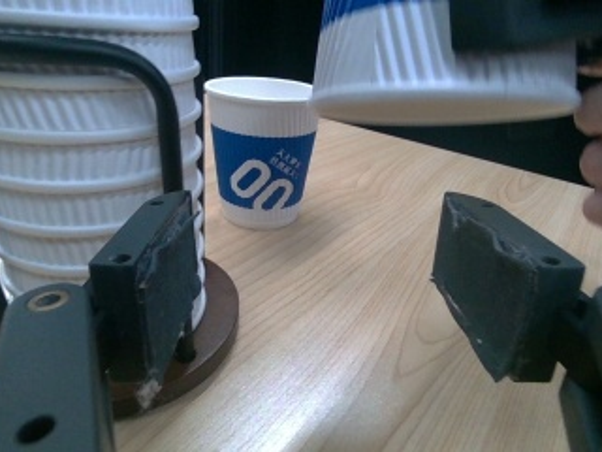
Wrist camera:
For this image, determine the depth of the cup near 262,115. Answer in centimeters. Return JSON. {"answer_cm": 23.9}
Let me know the length of the cup near 262,115. Answer in centimeters. Return JSON. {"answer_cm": 10.8}
will need to grip the cup near 262,115, how wide is it
Answer in centimeters. Return JSON. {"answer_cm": 6.5}
